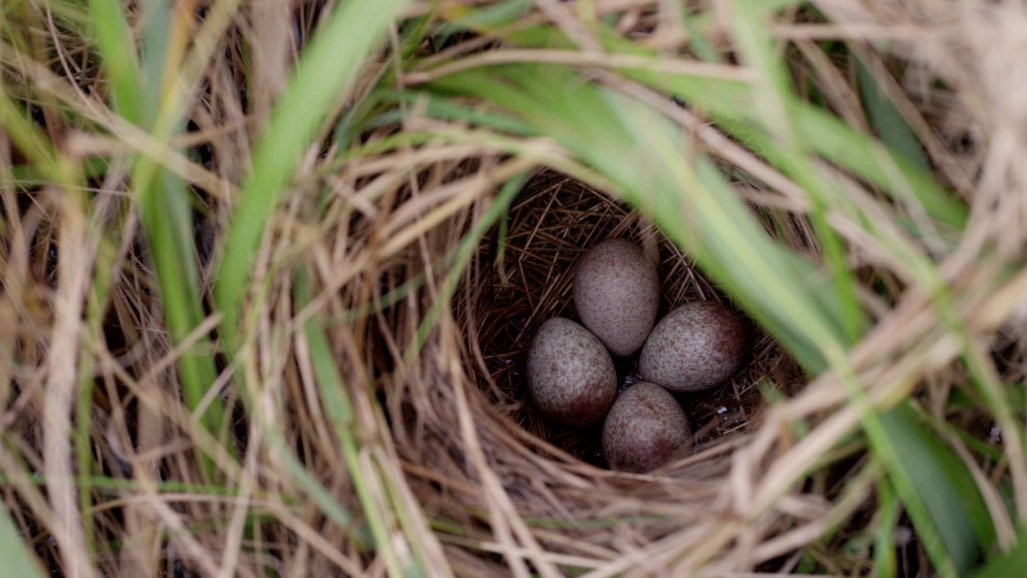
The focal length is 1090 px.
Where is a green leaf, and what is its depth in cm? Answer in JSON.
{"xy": [940, 488], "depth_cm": 17.5}
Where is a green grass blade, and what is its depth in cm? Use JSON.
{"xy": [669, 195], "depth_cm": 17.7}
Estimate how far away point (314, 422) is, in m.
0.20
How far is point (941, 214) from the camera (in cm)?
17.5
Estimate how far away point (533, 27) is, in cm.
18.7
